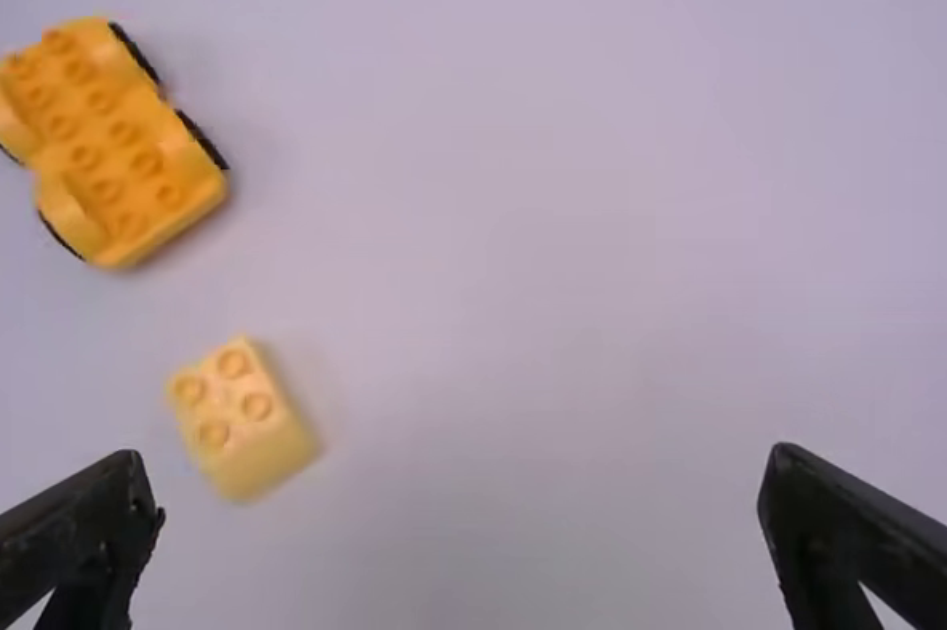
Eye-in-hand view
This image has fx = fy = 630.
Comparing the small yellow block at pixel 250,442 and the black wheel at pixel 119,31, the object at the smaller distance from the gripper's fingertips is the small yellow block.
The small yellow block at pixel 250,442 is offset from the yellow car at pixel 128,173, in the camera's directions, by 51 mm to the right, 89 mm down and 21 mm back.
